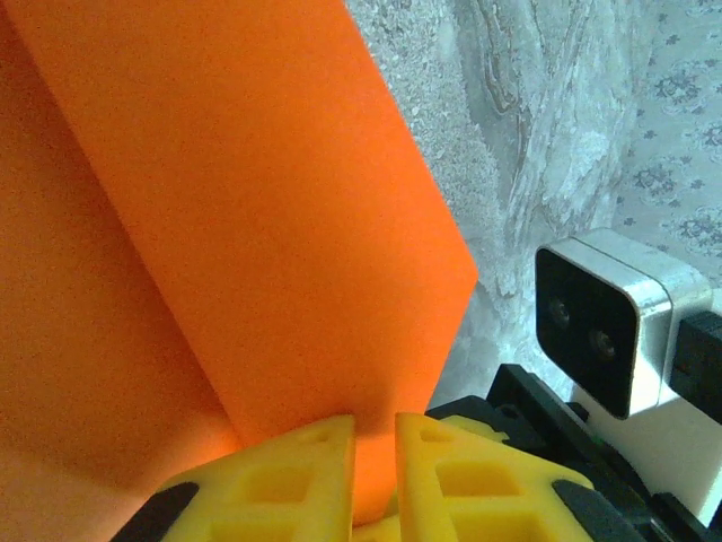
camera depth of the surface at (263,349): 8.3 cm
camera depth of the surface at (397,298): 8.9 cm
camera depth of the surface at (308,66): 6.3 cm
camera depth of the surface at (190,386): 8.6 cm
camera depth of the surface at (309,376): 8.9 cm
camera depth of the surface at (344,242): 8.0 cm
